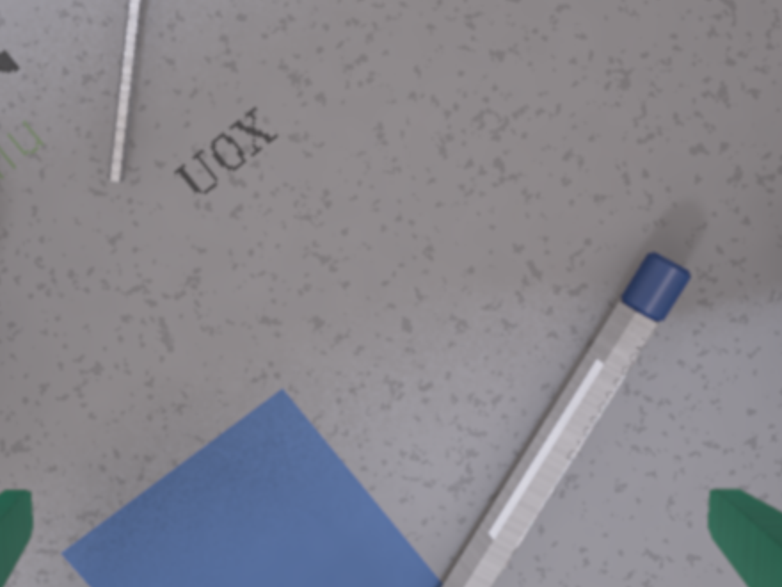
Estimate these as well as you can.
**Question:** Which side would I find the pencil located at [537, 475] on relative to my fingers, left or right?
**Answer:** I'm going with right.

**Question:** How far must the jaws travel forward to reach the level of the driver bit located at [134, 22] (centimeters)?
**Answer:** Looks like 6.5 centimeters.

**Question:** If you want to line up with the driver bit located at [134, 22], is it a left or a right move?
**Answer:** Left, judging by the image.

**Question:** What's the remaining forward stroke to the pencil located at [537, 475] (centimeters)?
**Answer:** 6.0 centimeters in the pointing direction.

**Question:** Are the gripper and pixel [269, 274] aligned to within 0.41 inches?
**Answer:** Nope

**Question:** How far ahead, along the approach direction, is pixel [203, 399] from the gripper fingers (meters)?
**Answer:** Roughly 0.069 meters.

